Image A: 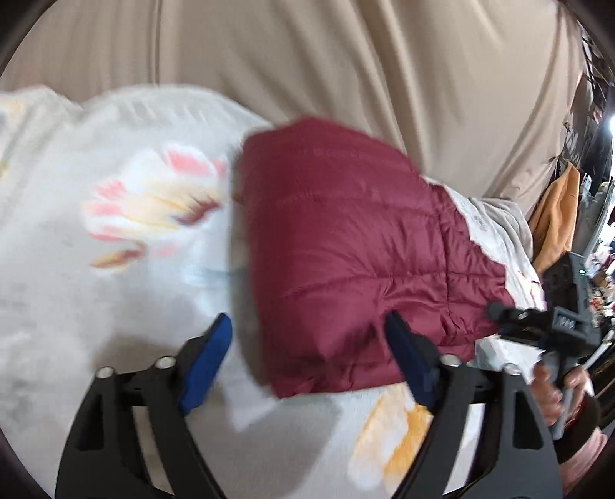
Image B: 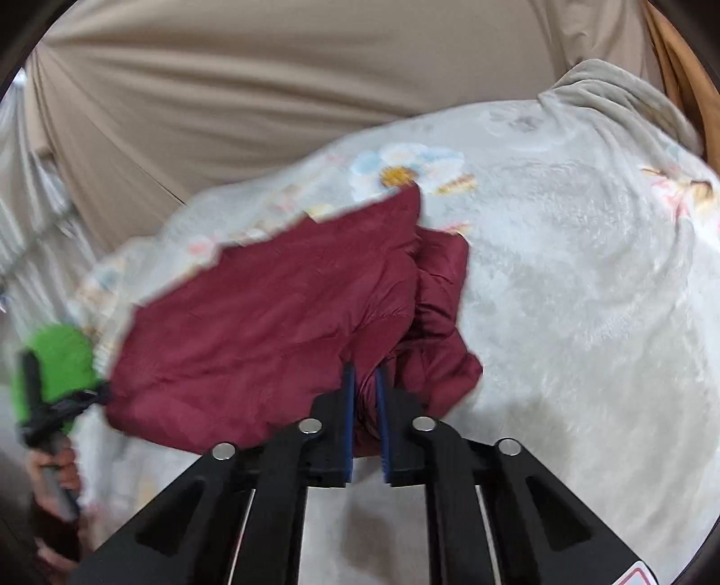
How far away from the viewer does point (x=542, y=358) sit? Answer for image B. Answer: Approximately 15.1 centimetres.
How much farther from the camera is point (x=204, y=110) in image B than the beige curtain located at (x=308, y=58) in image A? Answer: 13.5 centimetres.
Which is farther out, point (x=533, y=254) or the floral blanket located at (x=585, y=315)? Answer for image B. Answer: Point (x=533, y=254).
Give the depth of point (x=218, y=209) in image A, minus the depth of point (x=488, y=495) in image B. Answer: 18.7 centimetres.
